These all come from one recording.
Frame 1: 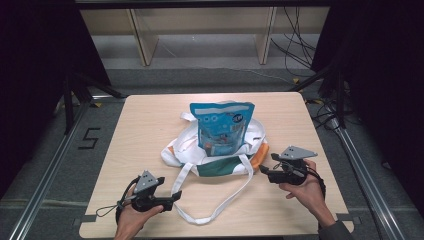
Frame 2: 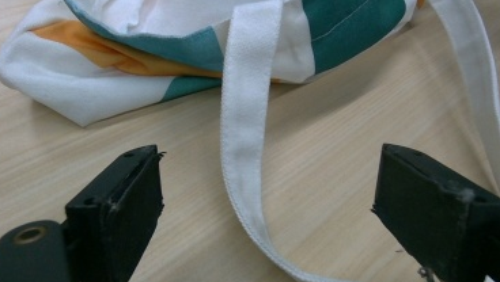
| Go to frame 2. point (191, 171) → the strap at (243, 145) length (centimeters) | 4 |
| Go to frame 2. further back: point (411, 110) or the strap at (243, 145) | point (411, 110) |
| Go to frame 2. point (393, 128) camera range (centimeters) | 21 |
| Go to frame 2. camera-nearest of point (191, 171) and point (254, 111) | point (254, 111) |
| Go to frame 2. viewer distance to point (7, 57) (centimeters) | 16 |
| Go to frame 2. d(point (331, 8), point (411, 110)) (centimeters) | 11 |
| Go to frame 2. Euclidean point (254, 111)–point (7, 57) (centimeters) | 14 |
